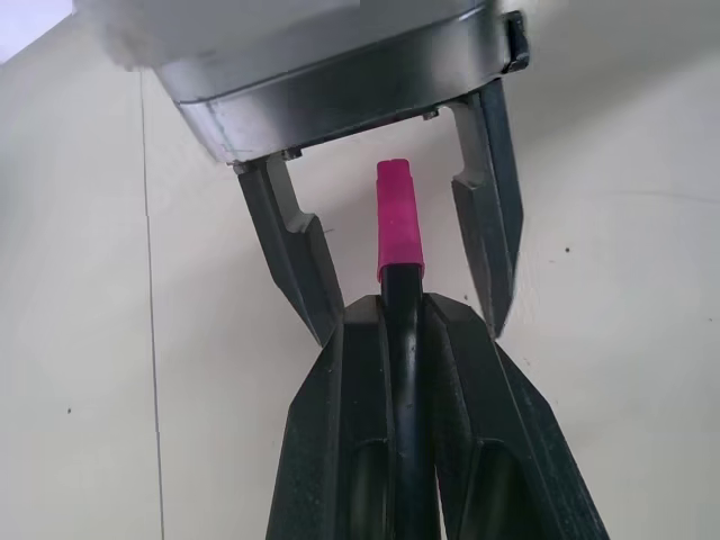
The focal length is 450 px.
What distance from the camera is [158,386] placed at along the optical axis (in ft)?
0.828

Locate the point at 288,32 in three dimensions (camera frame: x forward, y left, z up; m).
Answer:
(0.068, 0.011, 0.037)

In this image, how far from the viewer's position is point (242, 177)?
105 millimetres

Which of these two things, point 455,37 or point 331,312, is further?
point 331,312

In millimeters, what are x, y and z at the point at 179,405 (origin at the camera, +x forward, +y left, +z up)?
(241, 99, -73)

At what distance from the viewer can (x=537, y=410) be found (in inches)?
2.51

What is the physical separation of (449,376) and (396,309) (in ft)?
0.076

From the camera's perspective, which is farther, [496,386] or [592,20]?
[592,20]

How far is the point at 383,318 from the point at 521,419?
30 millimetres

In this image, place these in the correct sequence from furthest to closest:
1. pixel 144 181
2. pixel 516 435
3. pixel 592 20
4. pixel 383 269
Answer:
pixel 144 181
pixel 592 20
pixel 383 269
pixel 516 435

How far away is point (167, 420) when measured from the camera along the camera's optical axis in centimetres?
24.1

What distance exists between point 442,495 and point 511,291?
0.061 metres

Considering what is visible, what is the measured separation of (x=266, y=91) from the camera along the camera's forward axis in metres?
0.075

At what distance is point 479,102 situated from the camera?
0.308 ft

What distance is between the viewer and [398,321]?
0.289 ft

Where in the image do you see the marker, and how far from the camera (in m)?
[404,339], 0.086 m

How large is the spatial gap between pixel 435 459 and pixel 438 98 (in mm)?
63

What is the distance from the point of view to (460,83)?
79 mm
